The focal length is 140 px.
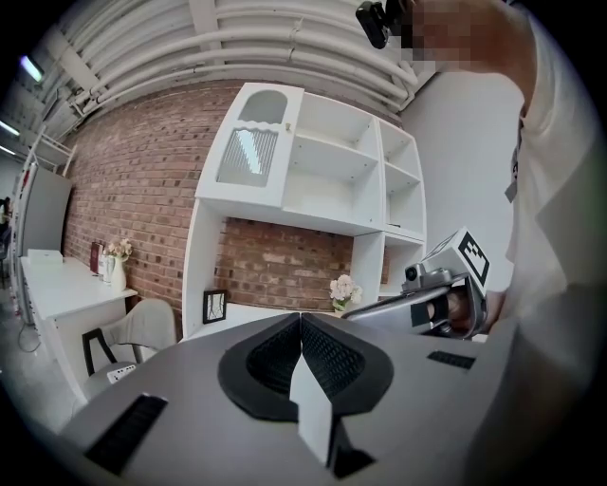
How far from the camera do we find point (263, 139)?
46.3cm

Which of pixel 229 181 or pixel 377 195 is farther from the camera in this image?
pixel 377 195

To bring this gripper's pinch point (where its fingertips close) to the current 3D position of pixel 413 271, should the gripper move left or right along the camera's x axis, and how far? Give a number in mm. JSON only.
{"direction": "right", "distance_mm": 139}

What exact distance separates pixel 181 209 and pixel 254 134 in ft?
1.97

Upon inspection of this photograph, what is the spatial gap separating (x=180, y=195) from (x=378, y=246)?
108.2 cm

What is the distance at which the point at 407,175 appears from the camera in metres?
0.59

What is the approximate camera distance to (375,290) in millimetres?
521

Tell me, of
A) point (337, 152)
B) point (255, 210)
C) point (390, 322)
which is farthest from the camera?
point (337, 152)

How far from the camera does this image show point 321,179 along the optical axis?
2.472 ft

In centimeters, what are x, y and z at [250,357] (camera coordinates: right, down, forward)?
(-2.2, 4.9, 5.0)

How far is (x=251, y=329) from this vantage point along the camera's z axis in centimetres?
7.4

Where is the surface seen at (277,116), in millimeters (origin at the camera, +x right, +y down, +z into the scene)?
(-100, -523, 470)

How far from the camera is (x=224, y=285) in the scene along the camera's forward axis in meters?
0.70

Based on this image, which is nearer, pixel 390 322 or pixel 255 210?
pixel 390 322

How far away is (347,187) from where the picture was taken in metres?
0.78

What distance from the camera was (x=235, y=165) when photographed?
442 mm

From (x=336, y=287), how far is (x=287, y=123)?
0.68 metres

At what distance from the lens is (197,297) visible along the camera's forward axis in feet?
1.55

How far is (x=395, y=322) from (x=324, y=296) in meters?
0.74

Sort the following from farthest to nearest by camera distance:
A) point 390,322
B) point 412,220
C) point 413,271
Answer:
1. point 412,220
2. point 413,271
3. point 390,322

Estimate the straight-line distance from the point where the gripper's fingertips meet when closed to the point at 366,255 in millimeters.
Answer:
582

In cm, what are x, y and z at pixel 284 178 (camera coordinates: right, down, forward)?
(-5.8, -21.4, 44.9)

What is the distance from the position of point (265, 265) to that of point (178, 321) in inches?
25.38

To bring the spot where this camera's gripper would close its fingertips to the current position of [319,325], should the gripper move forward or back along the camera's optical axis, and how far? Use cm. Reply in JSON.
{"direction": "back", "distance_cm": 2.6}

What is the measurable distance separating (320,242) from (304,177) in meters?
0.37

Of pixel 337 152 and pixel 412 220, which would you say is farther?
pixel 412 220

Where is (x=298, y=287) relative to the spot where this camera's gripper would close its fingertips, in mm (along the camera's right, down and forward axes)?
(-27, 189, 657)
